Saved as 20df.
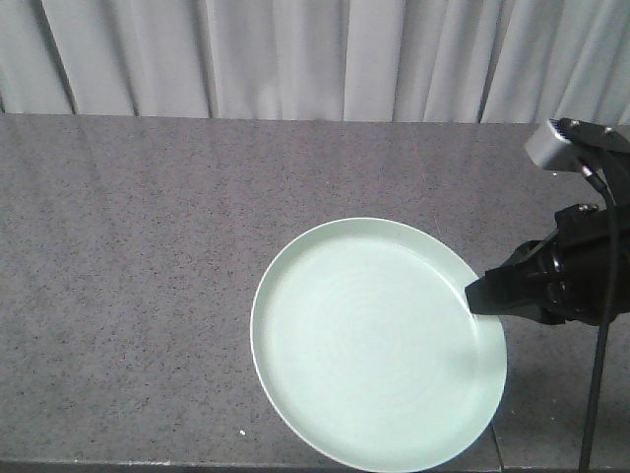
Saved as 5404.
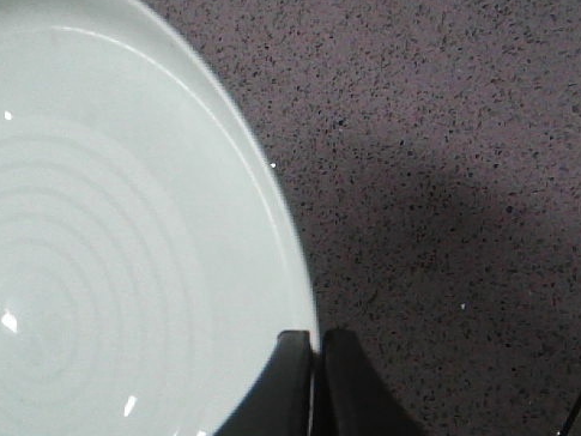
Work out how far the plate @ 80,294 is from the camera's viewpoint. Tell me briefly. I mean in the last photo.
Depth: 15.2 centimetres.

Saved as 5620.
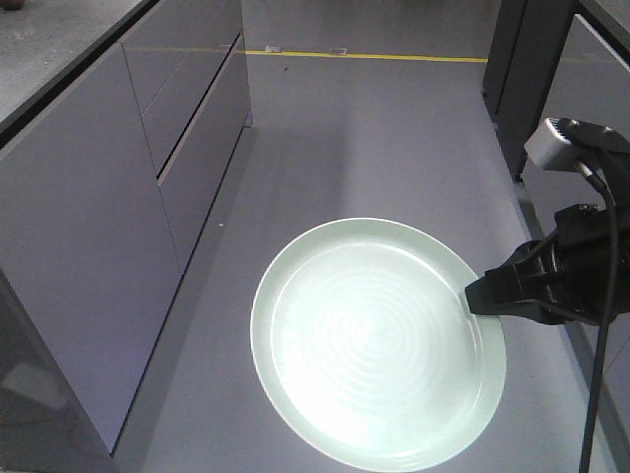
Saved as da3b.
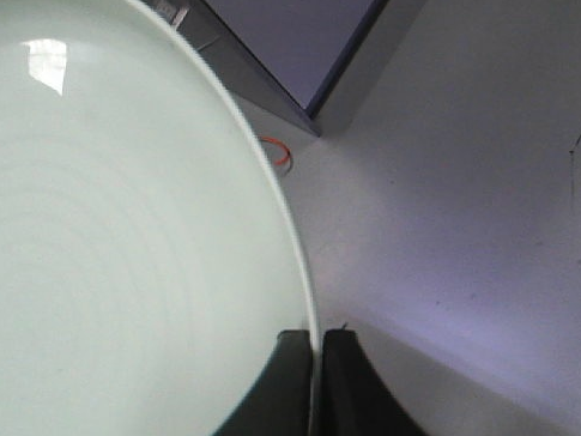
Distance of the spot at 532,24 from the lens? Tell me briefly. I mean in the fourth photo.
Maybe 120.0 centimetres.

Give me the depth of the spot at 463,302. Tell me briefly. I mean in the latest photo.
The camera is 108.0 centimetres from the spot at 463,302.

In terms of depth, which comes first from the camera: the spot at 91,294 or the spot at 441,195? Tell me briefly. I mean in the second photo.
the spot at 91,294

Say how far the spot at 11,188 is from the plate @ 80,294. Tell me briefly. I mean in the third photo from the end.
The distance is about 3.5 centimetres.

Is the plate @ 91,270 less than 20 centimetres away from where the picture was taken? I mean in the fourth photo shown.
yep

